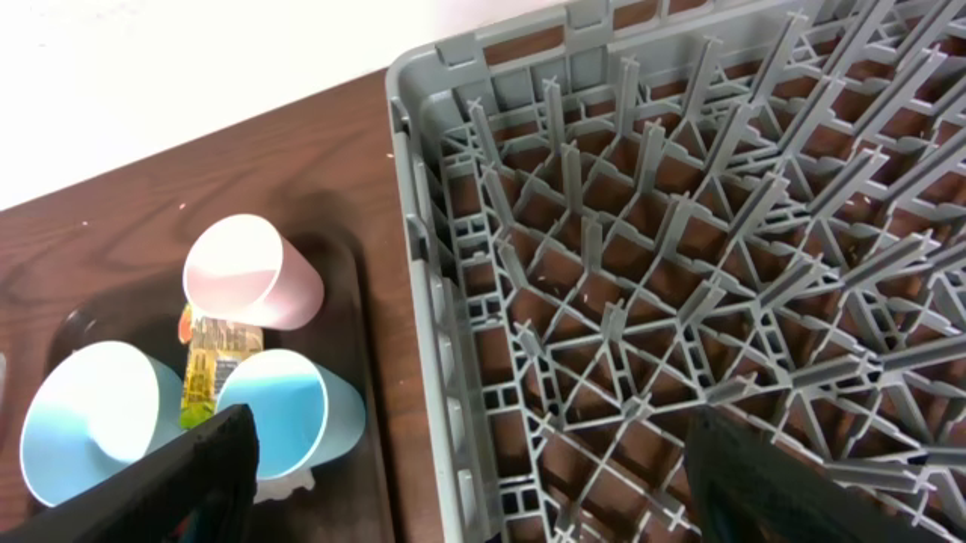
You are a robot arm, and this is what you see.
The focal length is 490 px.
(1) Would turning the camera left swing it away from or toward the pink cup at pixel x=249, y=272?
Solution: toward
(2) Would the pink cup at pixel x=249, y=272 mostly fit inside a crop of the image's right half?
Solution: no
